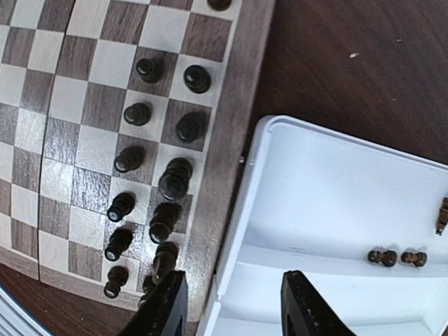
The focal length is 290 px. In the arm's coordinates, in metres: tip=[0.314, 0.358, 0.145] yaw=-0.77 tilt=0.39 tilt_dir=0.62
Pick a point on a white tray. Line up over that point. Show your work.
White tray: pixel (327, 196)
Where the gripper would land: (222, 203)
Error right in the image ≈ 0.085 m
Error up in the image ≈ -0.005 m (as if seen from straight overhead; perspective puts the point's pixel above the landing spot)
Image right, in the arm's axes = (cos(yaw), sin(yaw)) = (cos(-0.77), sin(-0.77)) = (0.718, -0.696)
Image up, in the arm's axes = (-sin(yaw), cos(yaw)) = (0.696, 0.718)
Move = error right × image right + error up × image up = 0.085 × (0.718, -0.696) + (-0.005) × (0.696, 0.718) = (0.058, -0.063) m
Target = tip + move = (0.314, 0.358) + (0.058, -0.063) = (0.372, 0.295) m
Distance to move = √(0.058² + (-0.063)²) = 0.086 m
Lined up to begin with (within 0.02 m)? 0.086 ≥ 0.02, so no
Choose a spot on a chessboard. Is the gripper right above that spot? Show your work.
Chessboard: pixel (58, 15)
Where the gripper would land: (222, 203)
Error right in the image ≈ -0.121 m
Error up in the image ≈ 0.139 m
Image right, in the arm's axes = (cos(yaw), sin(yaw)) = (cos(-0.77), sin(-0.77)) = (0.718, -0.696)
Image up, in the arm's axes = (-sin(yaw), cos(yaw)) = (0.696, 0.718)
Move = error right × image right + error up × image up = -0.121 × (0.718, -0.696) + 0.139 × (0.696, 0.718) = (0.010, 0.184) m
Target = tip + move = (0.314, 0.358) + (0.010, 0.184) = (0.324, 0.542) m
Distance to move = √(0.010² + 0.184²) = 0.184 m
Lined up (within 0.02 m)? 0.184 ≥ 0.02, so no
